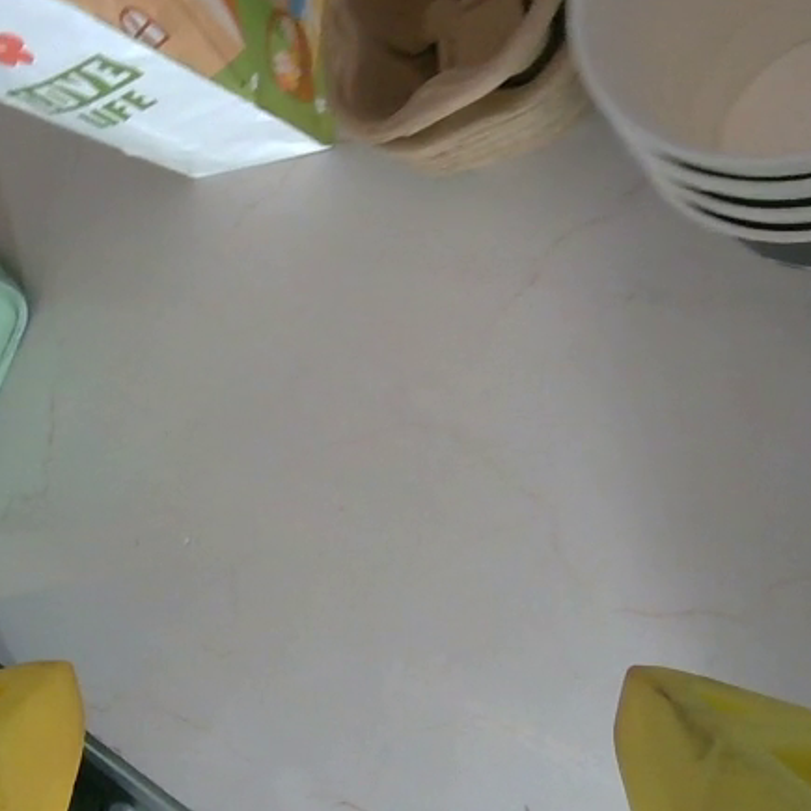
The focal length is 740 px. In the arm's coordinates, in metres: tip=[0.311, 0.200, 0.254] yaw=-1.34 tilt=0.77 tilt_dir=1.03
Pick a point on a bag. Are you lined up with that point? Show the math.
Bag: pixel (64, 66)
Spot straight below the gripper: (692, 541)
Gap right in the picture ≈ -0.217 m
Gap up in the picture ≈ 0.199 m
Picture right, in the arm's axes = (cos(yaw), sin(yaw)) = (cos(-1.34), sin(-1.34)) = (0.229, -0.973)
Picture up, in the arm's axes = (-sin(yaw), cos(yaw)) = (0.973, 0.229)
Move = gap right × picture right + gap up × picture up = -0.217 × (0.229, -0.973) + 0.199 × (0.973, 0.229) = (0.144, 0.257) m
Target = tip + move = (0.311, 0.200) + (0.144, 0.257) = (0.455, 0.457) m
Length of the move = √(0.144² + 0.257²) = 0.295 m
Lined up (within 0.02 m)? 0.295 ≥ 0.02, so no
